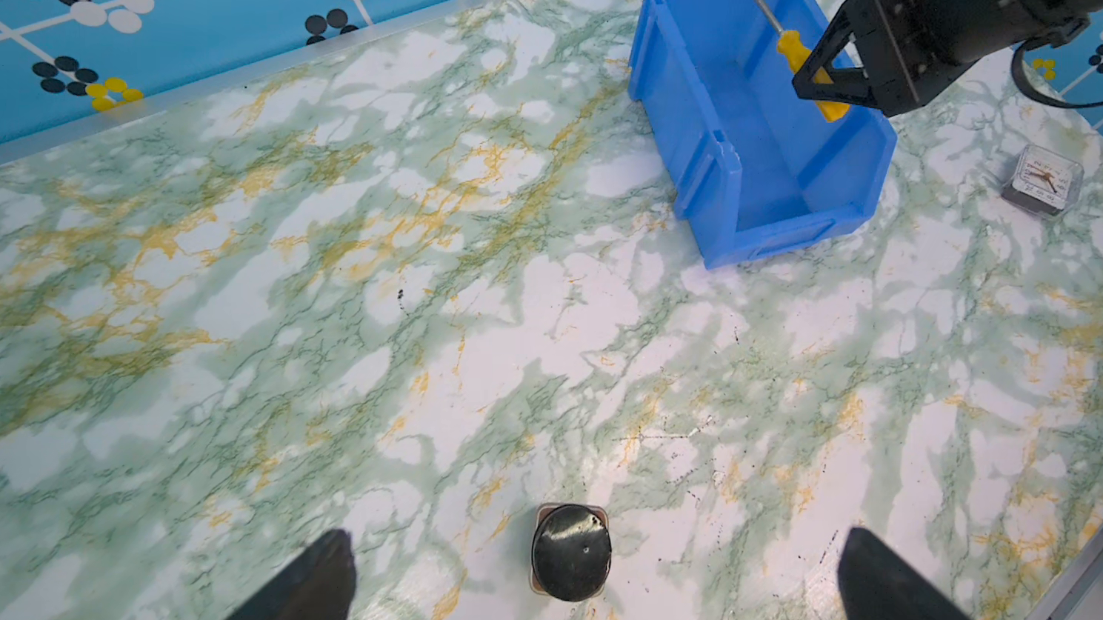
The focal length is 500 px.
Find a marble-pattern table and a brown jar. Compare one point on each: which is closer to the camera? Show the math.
Marble-pattern table: at (237, 319), depth ≈ 39.0 cm
Brown jar: at (571, 554), depth ≈ 26.4 cm
Comparison: 26.4 < 39.0
Closer: brown jar
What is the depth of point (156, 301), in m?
0.39
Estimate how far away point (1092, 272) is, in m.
0.52
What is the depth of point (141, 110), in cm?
45.9
